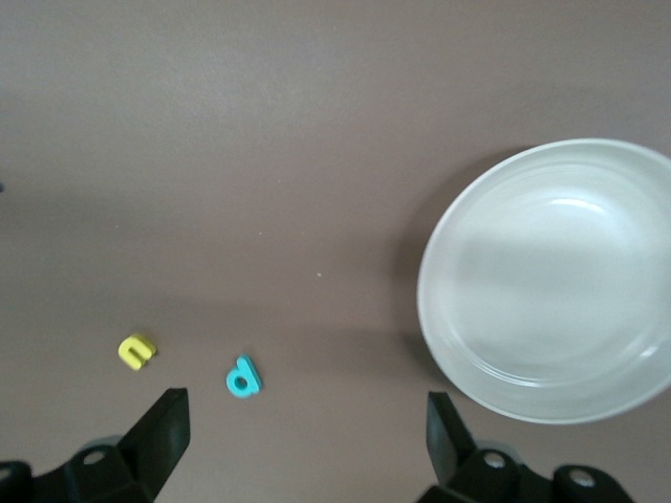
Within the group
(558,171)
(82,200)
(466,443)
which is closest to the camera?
(466,443)

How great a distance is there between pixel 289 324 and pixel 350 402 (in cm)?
8.2

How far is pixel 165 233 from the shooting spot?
0.31 metres

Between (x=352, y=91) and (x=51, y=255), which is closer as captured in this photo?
(x=352, y=91)

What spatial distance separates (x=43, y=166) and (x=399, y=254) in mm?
278

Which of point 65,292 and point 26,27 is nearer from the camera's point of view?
point 26,27

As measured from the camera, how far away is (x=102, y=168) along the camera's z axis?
302 mm

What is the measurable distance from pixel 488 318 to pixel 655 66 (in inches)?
7.72

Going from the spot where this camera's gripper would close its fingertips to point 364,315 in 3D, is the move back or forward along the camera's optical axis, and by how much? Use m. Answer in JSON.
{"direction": "forward", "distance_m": 0.147}

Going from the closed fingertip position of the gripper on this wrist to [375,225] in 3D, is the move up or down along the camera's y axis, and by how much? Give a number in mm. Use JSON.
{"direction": "up", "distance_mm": 80}

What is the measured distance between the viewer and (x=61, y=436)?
35.9 cm

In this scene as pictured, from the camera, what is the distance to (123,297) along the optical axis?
32.4cm

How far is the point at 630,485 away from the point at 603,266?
0.619 feet

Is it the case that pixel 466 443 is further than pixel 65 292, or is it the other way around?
pixel 65 292

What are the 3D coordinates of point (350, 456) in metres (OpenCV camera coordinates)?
(0.010, 0.171, 0.340)

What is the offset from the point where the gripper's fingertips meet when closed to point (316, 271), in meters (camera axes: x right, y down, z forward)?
(-0.006, -0.046, 0.143)

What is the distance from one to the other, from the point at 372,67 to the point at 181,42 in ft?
0.44

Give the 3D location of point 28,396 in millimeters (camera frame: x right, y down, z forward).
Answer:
(-271, 126, 352)

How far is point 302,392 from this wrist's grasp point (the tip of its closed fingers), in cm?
17.6

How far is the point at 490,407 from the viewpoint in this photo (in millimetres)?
296

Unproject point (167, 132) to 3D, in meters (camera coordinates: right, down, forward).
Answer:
(-0.124, -0.088, 0.293)

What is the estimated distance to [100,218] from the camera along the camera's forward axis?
311 mm

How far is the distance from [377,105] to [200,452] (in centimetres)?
32.0

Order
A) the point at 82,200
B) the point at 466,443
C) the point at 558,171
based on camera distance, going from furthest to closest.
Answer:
1. the point at 82,200
2. the point at 558,171
3. the point at 466,443

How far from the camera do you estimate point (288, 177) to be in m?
0.29

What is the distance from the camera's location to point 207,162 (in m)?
0.29

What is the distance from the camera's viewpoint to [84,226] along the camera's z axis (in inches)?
12.35
